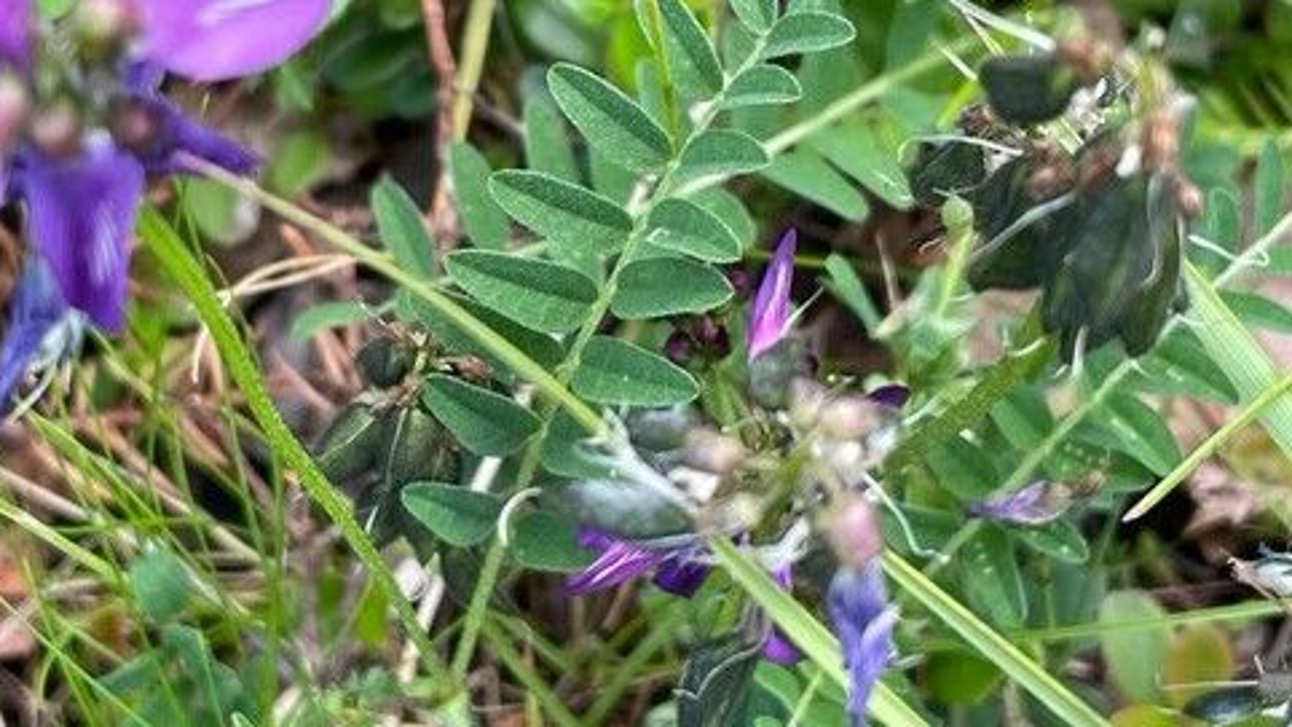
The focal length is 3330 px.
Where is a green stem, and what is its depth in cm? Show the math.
Location: (280, 430)
Endpoints: (146, 210), (440, 677)
Size in pixels = √((440 - 146)² + (677 - 210)²) = 552 px
True size ≈ 3.4 cm
Depth = focal length × true size / size in pixels = 3330 × 3.4 / 552 = 20.5 cm
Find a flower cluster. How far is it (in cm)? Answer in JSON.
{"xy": [87, 116], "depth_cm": 18.2}
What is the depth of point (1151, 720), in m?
0.272
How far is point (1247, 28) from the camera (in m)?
0.314
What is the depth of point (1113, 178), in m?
0.194
